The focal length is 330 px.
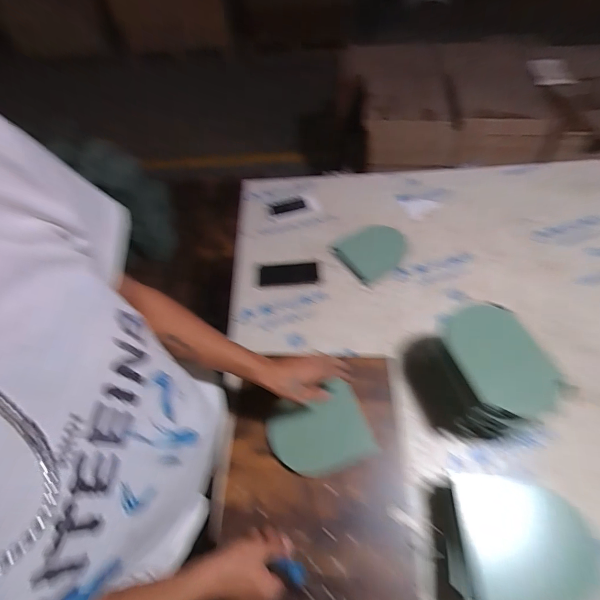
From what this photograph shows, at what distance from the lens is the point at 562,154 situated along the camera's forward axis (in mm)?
1296

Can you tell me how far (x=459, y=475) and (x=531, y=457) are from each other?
0.458ft

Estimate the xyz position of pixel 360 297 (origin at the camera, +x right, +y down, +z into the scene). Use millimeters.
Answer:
(145, -6, 812)

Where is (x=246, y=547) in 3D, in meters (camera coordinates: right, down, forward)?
(-0.070, 0.320, 0.437)

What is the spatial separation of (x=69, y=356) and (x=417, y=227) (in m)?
0.881

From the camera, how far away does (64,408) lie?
21.6 centimetres

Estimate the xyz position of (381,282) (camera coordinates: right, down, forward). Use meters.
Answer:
(0.202, -0.044, 0.833)

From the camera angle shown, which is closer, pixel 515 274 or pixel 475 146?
pixel 515 274

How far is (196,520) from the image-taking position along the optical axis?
503 mm

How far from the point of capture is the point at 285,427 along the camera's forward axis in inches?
24.81

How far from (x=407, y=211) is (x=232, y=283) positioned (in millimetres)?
539

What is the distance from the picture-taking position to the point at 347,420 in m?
0.633

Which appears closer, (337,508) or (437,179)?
(337,508)

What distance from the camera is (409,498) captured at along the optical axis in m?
0.567

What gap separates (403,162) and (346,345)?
3.581 ft

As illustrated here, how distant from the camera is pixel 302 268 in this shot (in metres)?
0.857

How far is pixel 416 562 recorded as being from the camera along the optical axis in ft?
1.710

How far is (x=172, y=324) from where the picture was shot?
477 mm

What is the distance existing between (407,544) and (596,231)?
88.8 cm

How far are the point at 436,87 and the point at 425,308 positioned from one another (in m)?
1.075

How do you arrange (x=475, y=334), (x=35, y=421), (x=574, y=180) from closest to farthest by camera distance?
(x=35, y=421), (x=475, y=334), (x=574, y=180)

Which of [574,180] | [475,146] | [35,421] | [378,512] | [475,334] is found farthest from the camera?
[475,146]

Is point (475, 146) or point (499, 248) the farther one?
point (475, 146)
